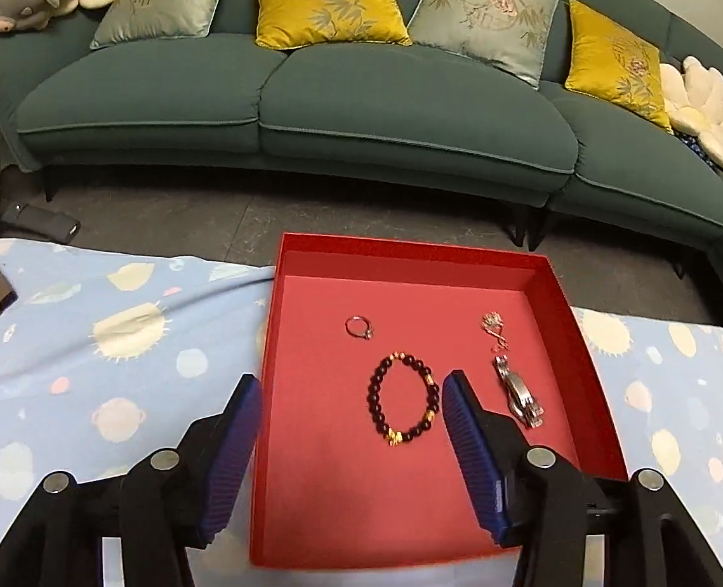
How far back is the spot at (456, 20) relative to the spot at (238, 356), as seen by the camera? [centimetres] about 60.4 cm
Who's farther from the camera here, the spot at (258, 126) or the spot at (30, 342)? the spot at (258, 126)
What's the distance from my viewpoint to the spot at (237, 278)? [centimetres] about 32.4 cm
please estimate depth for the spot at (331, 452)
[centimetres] about 24.5 cm
